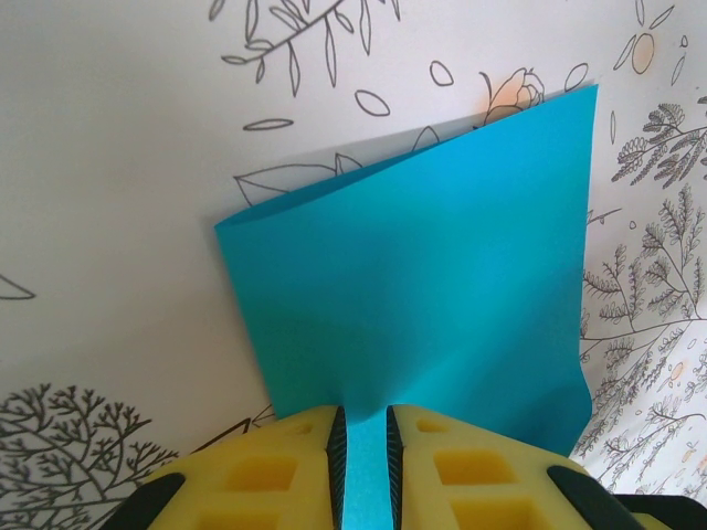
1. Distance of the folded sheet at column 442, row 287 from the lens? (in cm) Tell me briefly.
About 9.4 cm from the camera.
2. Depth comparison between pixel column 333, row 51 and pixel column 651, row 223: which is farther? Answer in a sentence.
Pixel column 651, row 223 is more distant.
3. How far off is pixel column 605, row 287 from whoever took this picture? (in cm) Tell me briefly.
About 13.5 cm from the camera.
